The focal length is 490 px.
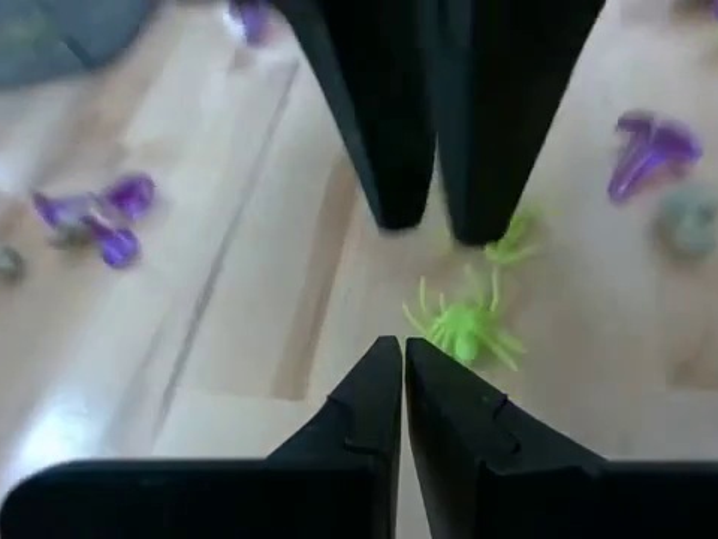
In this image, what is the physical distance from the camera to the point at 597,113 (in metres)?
0.155

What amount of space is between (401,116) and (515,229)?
5.7cm

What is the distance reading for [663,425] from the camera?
0.339ft

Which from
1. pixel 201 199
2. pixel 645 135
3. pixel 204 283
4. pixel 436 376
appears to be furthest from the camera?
pixel 201 199

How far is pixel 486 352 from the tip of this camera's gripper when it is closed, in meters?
0.027

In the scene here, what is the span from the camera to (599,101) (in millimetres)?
158

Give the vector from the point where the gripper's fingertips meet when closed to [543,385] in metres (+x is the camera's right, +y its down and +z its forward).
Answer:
(0.034, 0.008, 0.006)

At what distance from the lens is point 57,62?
28.1 cm

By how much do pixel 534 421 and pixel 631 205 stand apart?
92 mm

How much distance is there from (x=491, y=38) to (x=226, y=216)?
0.421ft

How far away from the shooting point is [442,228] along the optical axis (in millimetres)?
149

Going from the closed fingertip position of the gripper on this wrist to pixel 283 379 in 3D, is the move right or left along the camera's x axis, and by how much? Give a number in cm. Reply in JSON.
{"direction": "left", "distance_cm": 3.2}

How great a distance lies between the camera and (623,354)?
4.48 inches

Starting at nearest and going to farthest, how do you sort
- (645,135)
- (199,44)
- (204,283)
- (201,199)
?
(645,135) < (204,283) < (201,199) < (199,44)

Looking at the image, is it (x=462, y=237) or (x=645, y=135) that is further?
(x=645, y=135)

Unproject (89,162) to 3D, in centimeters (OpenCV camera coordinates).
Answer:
(-12.9, -5.1, 23.1)

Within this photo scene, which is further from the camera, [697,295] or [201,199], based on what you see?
[201,199]

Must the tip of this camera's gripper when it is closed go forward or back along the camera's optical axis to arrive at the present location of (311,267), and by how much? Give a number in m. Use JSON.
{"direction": "forward", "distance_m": 0.046}

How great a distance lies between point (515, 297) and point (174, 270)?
117 millimetres

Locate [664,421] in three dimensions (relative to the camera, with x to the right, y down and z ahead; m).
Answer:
(0.066, 0.033, 0.104)

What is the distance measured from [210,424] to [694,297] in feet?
0.427

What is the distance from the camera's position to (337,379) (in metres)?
0.132

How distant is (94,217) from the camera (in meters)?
0.201

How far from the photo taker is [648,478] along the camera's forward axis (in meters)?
0.035

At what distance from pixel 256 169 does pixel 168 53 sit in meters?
0.129

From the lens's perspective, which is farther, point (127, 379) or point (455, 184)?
point (127, 379)

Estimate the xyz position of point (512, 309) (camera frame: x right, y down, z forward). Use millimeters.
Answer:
(41, 10, 128)
